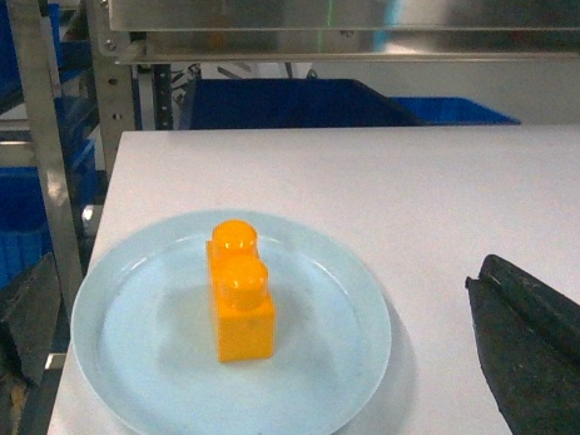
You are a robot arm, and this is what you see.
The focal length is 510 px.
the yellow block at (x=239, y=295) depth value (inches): 10.0
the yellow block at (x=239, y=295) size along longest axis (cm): 7.7
